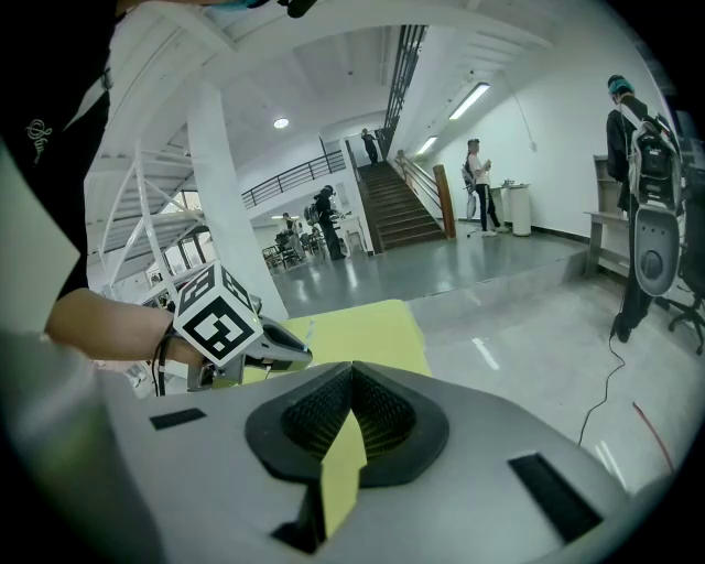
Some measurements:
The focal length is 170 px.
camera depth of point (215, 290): 4.9 in
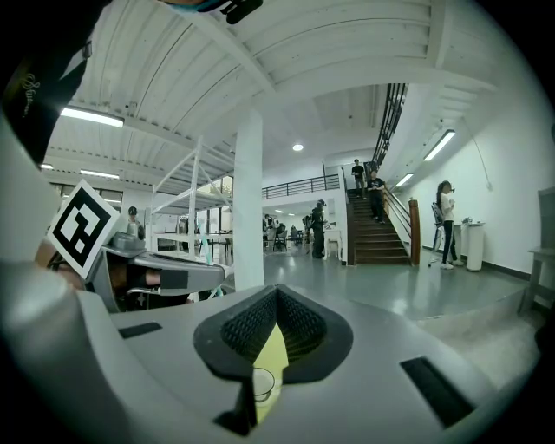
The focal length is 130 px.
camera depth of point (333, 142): 228.6 in
